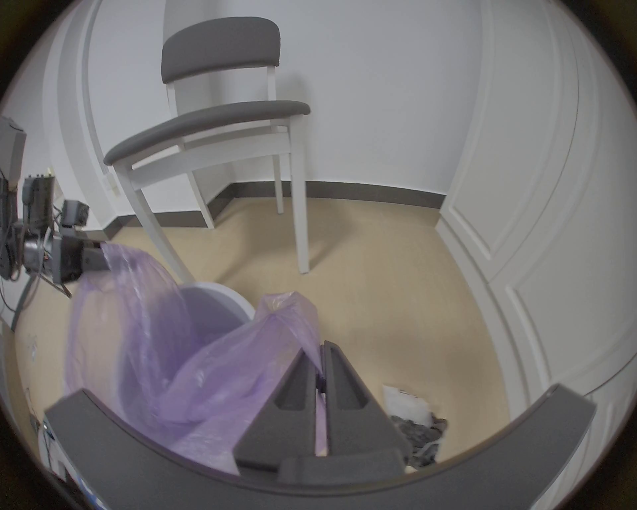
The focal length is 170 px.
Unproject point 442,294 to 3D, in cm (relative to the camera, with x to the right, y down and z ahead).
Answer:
(39.2, 12.0, 46.4)

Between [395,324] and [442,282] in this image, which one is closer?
[395,324]

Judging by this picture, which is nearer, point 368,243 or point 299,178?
point 299,178

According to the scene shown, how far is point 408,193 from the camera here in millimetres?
814

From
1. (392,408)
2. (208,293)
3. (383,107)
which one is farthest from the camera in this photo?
(383,107)

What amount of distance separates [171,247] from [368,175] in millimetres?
833

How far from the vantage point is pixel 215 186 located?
70.8cm

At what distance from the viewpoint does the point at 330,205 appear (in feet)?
2.686

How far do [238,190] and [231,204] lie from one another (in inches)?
3.42

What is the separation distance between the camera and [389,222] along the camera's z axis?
73.2 centimetres

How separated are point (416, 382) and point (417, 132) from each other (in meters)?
0.915

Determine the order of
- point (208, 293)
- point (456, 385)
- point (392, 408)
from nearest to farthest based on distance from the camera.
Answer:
point (208, 293), point (392, 408), point (456, 385)

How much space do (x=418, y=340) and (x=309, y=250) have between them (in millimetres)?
432

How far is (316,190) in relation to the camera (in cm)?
84.6

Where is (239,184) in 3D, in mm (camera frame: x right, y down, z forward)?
(-427, -384, 834)

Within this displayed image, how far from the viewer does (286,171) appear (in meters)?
0.800

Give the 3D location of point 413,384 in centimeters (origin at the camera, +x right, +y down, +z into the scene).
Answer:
(21.4, 28.8, 30.0)

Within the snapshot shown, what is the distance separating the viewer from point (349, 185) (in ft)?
2.678

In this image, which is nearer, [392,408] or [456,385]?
[392,408]

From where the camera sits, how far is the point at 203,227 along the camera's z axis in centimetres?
70.1

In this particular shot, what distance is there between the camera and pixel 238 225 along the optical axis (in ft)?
2.318

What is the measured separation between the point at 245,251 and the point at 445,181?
40.08 inches

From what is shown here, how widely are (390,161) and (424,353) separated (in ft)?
2.571
